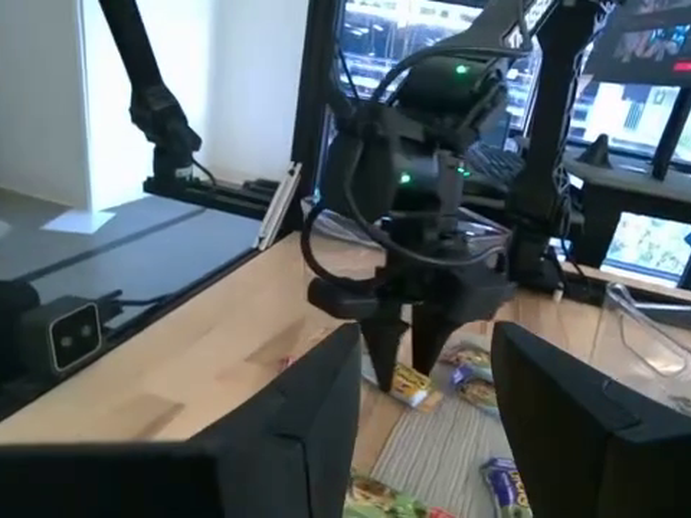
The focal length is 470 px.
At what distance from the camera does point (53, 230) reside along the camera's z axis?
2.46 m

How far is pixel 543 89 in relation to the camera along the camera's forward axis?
1.820 feet

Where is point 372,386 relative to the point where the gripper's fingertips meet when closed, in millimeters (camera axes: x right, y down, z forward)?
(6, 94, 307)

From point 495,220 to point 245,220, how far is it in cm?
45.2

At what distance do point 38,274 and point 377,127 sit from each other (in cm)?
217.0

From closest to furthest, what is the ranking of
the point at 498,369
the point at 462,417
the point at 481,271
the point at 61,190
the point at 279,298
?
the point at 498,369, the point at 481,271, the point at 462,417, the point at 279,298, the point at 61,190

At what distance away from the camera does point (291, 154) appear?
0.71 m

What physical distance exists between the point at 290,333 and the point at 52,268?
2.01 metres

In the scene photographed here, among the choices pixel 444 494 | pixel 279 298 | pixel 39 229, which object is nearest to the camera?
pixel 444 494

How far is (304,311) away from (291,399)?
1.485ft

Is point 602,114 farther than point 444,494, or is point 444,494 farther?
point 602,114

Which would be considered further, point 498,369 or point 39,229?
point 39,229

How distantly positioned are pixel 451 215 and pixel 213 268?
33.0 cm

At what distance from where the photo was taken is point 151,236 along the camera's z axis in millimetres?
2553

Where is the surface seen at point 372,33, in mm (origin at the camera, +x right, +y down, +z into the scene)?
(201, -1661, 3454)

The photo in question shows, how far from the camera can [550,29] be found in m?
0.51

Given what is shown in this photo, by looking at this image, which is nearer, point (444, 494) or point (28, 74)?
point (444, 494)

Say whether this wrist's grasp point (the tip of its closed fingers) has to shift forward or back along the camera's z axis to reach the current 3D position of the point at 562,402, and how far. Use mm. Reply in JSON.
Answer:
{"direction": "back", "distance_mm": 41}

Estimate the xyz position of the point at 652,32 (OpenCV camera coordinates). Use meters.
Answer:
(0.715, -0.528, 1.035)

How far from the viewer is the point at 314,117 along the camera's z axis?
68.6 cm

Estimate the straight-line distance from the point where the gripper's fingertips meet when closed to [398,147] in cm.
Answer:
22.5

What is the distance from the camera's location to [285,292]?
55.9 centimetres

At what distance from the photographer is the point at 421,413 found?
388 mm

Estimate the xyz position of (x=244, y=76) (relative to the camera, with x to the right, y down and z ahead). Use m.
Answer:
(-0.613, -1.110, 2.911)

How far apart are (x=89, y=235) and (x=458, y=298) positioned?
253.1 cm

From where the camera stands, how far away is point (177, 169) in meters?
0.81

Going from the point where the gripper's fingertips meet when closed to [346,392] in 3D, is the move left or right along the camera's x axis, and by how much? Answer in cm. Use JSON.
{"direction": "left", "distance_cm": 1.8}
